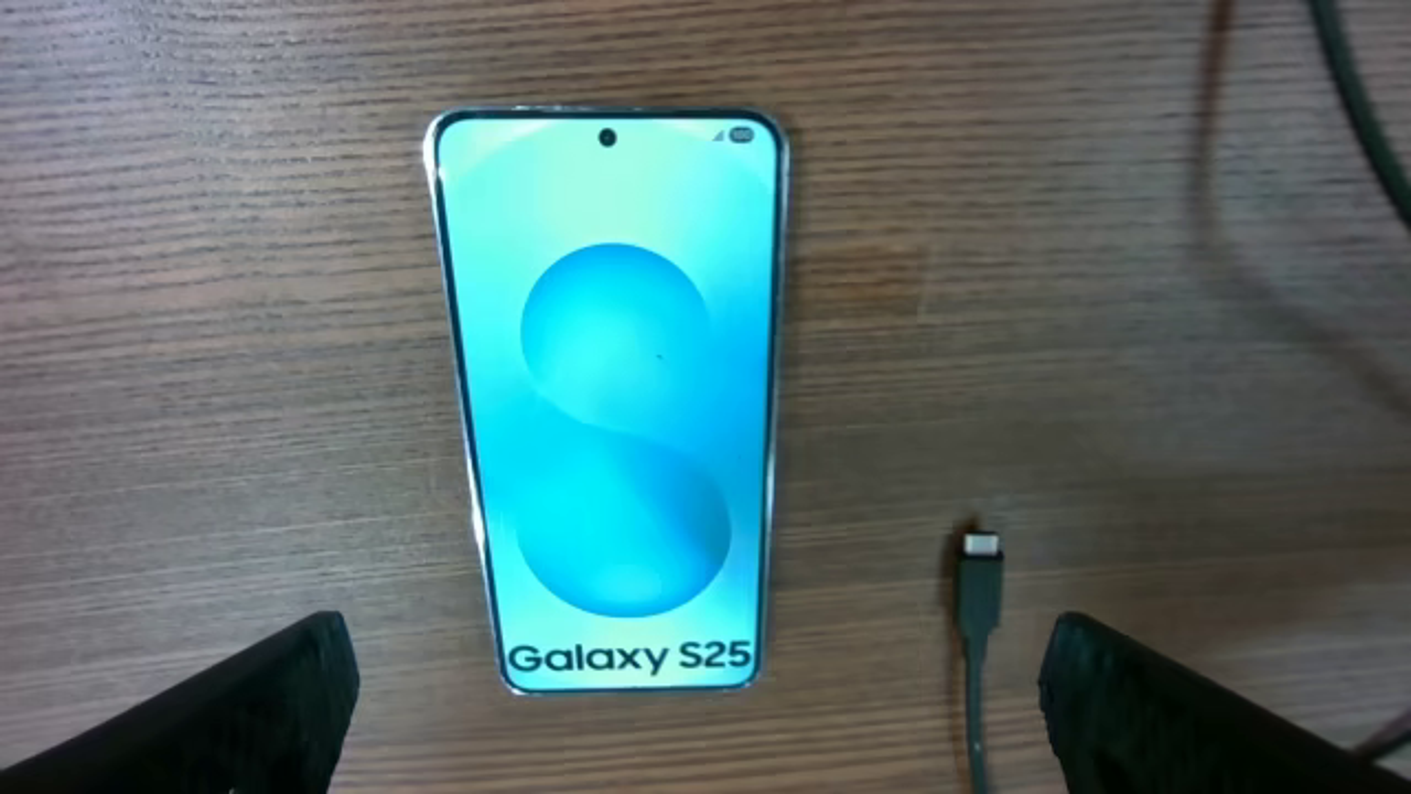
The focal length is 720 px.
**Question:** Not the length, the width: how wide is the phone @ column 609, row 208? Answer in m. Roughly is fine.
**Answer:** about 0.07 m

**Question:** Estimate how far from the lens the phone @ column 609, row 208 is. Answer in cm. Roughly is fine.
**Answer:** about 14 cm

